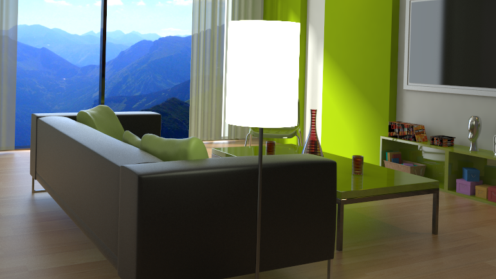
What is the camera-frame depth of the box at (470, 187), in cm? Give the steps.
Opposite edges: (455, 180), (482, 183)
Actual size across the view ~ 22.8 cm
Size in the image = sqrt((482 - 455)**2 + (183 - 180)**2) = 27 px
Focal length ~ 570 px
Distance = focal length * actual size / size in the image = 570 * 22.8 / 27 = 481.3 cm
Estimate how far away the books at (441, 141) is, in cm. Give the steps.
Opposite edges: (430, 140), (454, 141)
Actual size across the view ~ 21.1 cm
Size in the image = sqrt((454 - 430)**2 + (141 - 140)**2) = 24 px
Distance = focal length * actual size / size in the image = 570 * 21.1 / 24 = 501.1 cm
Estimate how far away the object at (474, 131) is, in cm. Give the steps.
Opposite edges: (474, 115), (474, 151)
Actual size across the view ~ 30.2 cm
Size in the image = 151 - 115 = 36 px
Distance = focal length * actual size / size in the image = 570 * 30.2 / 36 = 478.2 cm
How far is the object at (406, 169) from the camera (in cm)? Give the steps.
Opposite edges: (383, 161), (425, 170)
Actual size across the view ~ 41.0 cm
Size in the image = sqrt((425 - 383)**2 + (170 - 161)**2) = 43 px
Distance = focal length * actual size / size in the image = 570 * 41.0 / 43 = 543.5 cm
